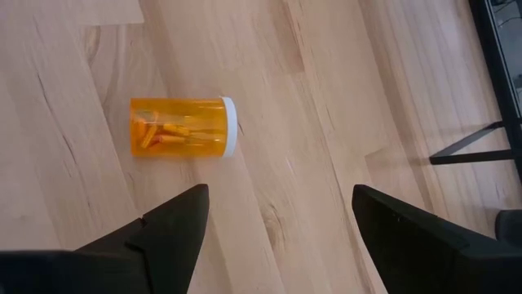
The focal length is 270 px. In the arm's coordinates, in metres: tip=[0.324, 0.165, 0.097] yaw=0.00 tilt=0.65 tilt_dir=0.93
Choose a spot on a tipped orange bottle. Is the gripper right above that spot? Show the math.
Tipped orange bottle: pixel (183, 127)
Where the gripper would land: (214, 190)
Offset right in the image ~ -0.029 m
Offset up in the image ~ 0.043 m
Image right, in the arm's axes = (cos(yaw), sin(yaw)) = (cos(0.00), sin(0.00)) = (1.000, 0.000)
Image up, in the arm's axes = (-sin(yaw), cos(yaw)) = (0.000, 1.000)
Move = offset right * image right + offset up * image up = -0.029 * (1.000, 0.000) + 0.043 * (0.000, 1.000) = (-0.029, 0.043) m
New position = tip + move = (0.324, 0.165) + (-0.029, 0.043) = (0.295, 0.208) m
Distance to move = sqrt((-0.029)**2 + 0.043**2) = 0.052 m
Lined up (within 0.02 m)? 0.052 >= 0.02, so no
